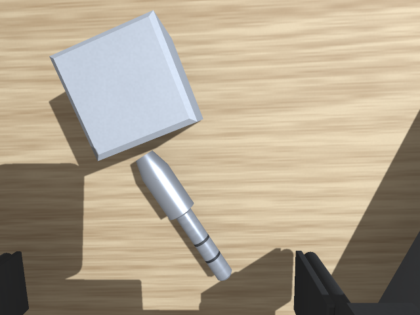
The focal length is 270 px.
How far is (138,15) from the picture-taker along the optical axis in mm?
92

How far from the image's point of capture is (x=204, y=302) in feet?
0.358

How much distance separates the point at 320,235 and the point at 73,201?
0.095 metres

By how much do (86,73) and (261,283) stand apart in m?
0.096

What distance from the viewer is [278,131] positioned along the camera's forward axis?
3.80 inches

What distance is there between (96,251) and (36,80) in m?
0.067

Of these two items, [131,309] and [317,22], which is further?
[131,309]

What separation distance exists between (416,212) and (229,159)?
7.2 cm

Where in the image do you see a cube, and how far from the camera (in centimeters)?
[127, 85], 6.7 centimeters

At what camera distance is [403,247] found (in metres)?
0.102

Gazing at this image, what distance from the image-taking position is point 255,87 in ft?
0.310

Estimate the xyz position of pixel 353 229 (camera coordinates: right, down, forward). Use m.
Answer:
(0.054, 0.027, 0.102)

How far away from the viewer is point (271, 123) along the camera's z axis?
0.316ft

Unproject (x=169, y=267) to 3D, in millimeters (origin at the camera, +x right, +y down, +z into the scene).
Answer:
(-16, 43, 107)

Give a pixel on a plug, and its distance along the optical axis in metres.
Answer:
[180,210], 0.092 metres

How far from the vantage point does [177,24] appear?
0.092 m

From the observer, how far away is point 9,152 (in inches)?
4.00
